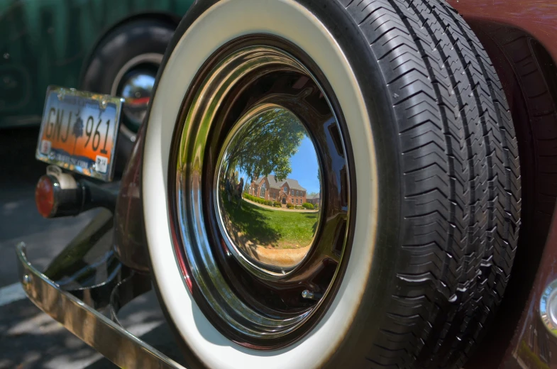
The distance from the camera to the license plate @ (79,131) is 1636mm.
